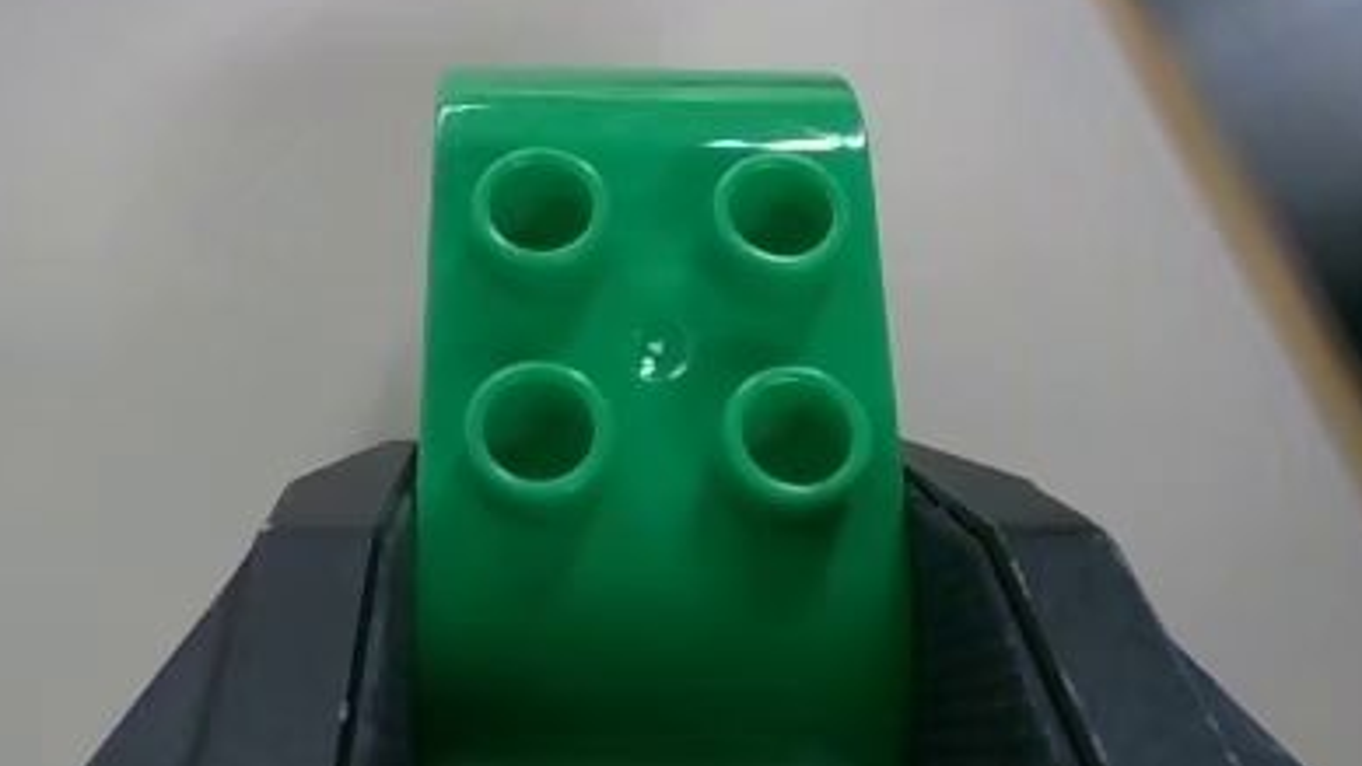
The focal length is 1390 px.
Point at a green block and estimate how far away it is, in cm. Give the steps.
Pixel: (659, 501)
Opposite edges: (421, 465), (898, 465)
Size in the image = 898 - 421 = 477 px
True size ~ 2.8 cm
Depth = focal length * true size / size in the image = 1390 * 2.8 / 477 = 8.2 cm
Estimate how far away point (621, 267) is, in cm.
8.6
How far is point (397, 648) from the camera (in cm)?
7.1
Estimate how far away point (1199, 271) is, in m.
0.143
